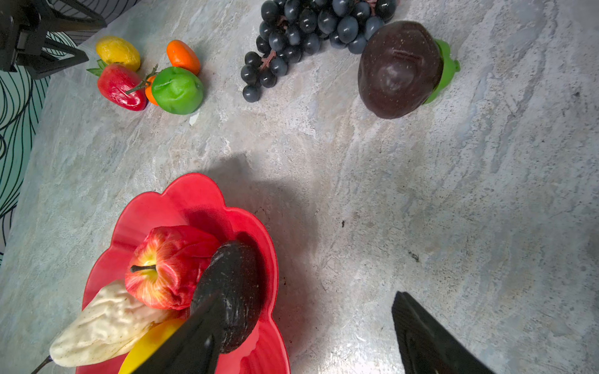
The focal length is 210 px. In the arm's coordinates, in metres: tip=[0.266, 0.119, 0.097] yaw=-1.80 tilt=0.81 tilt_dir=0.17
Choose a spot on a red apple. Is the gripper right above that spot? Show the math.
Red apple: at (169, 262)
Where the gripper would land: (347, 275)
Error right in the image ≈ -0.128 m
Error up in the image ≈ 0.012 m
Image right, in the arm's axes = (cos(yaw), sin(yaw)) = (cos(-1.80), sin(-1.80)) = (-0.227, -0.974)
Image up, in the arm's axes = (-sin(yaw), cos(yaw)) = (0.974, -0.227)
Move = error right * image right + error up * image up = -0.128 * (-0.227, -0.974) + 0.012 * (0.974, -0.227) = (0.041, 0.122) m
Target = tip + move = (0.266, 0.119) + (0.041, 0.122) = (0.307, 0.241) m
Distance to move = sqrt(0.041^2 + 0.122^2) = 0.129 m
Lined up (within 0.02 m)? 0.129 >= 0.02, so no
